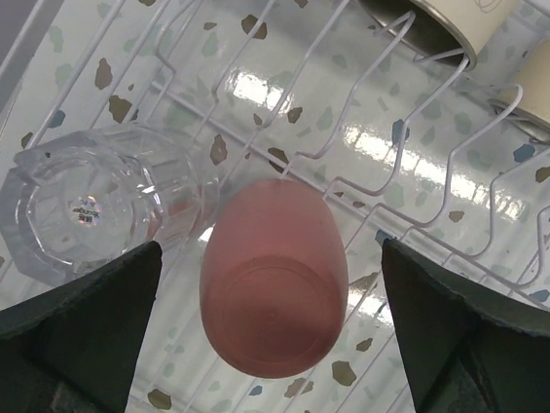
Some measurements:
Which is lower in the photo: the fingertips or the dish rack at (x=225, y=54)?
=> The fingertips.
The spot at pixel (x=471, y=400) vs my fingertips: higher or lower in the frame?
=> Lower.
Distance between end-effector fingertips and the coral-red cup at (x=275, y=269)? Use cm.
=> 1.5 centimeters.
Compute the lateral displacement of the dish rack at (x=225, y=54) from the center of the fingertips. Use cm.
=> Left 3.7 centimeters.
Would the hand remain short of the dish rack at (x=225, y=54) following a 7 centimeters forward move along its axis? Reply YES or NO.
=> YES.
